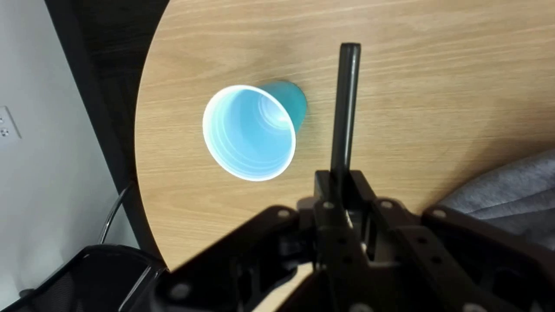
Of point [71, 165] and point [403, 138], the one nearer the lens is point [403, 138].
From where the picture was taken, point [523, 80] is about 31.7 cm away.
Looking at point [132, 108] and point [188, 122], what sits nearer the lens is point [188, 122].
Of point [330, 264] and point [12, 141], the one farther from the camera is point [12, 141].
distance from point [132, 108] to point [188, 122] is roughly 109.6 cm
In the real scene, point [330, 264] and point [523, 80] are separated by 34.0 cm, point to point.
